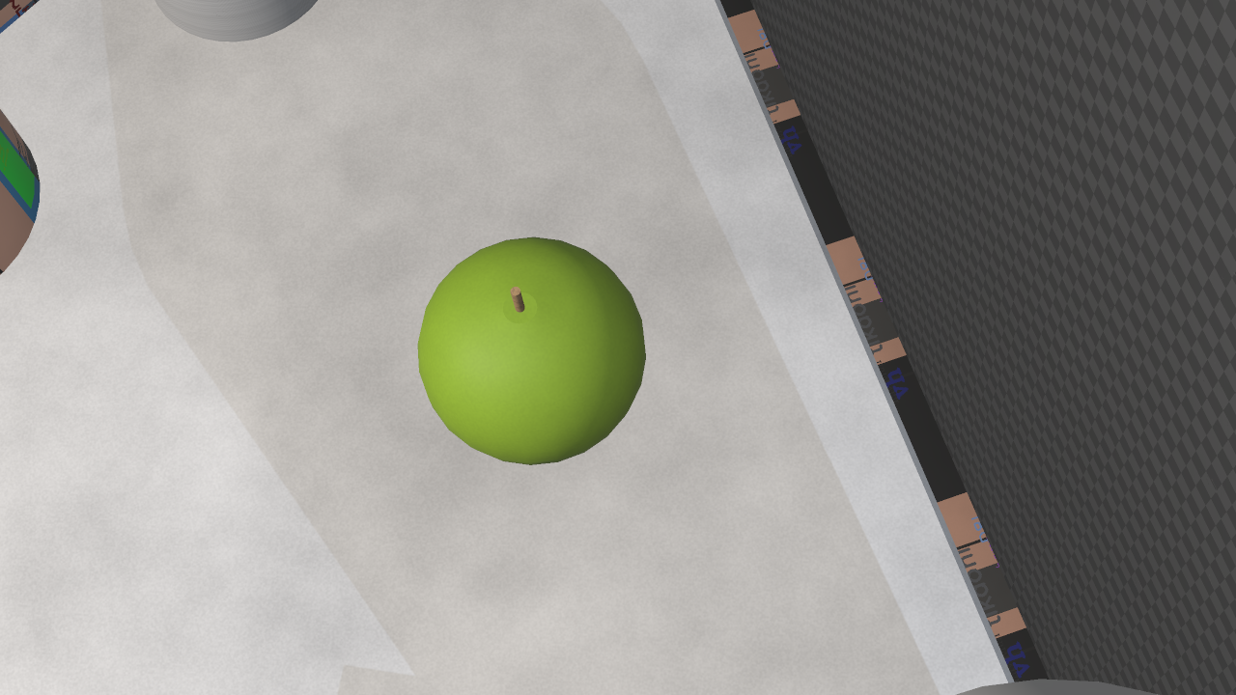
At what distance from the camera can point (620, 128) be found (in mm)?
542

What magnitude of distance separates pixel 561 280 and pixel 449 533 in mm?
82

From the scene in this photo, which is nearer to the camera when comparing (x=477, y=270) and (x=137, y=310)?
(x=477, y=270)

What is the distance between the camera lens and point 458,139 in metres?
0.544

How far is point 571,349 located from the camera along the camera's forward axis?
45.7 cm

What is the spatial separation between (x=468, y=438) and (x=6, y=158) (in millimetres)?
161

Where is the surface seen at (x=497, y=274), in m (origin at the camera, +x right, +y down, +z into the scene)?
(-0.031, -0.019, 0.465)

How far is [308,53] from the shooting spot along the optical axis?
55.9 centimetres

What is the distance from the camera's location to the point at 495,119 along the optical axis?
1.790 ft

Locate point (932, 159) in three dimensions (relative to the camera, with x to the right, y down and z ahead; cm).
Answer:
(18.8, -11.2, 108.2)

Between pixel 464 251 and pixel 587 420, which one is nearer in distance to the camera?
pixel 587 420

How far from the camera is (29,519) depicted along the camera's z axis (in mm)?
505

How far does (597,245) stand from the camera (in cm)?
52.7

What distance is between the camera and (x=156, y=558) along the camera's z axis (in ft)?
1.635

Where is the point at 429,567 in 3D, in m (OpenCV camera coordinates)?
(-0.051, 0.060, 0.492)

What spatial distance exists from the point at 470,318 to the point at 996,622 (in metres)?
0.856

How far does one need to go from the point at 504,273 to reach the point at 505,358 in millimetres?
23

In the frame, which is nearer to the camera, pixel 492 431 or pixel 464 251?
pixel 492 431

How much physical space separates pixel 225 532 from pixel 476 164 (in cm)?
13.1

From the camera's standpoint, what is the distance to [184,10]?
55.1 centimetres

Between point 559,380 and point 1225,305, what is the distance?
0.378 metres
